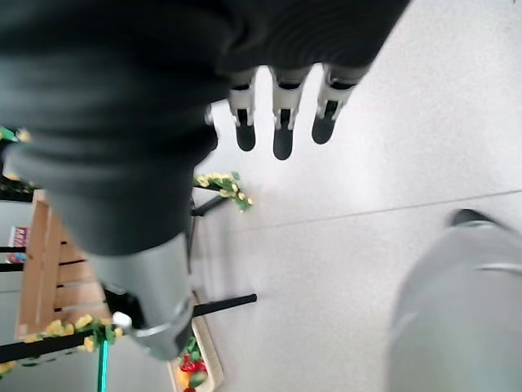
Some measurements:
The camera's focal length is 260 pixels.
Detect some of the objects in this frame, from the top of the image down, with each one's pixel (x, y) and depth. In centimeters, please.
yellow flower garland: [227, 185]; 91.1 cm
red vegetable: [188, 367]; 96.5 cm
basket of vegetables: [197, 368]; 95.2 cm
wooden crate: [215, 378]; 90.5 cm

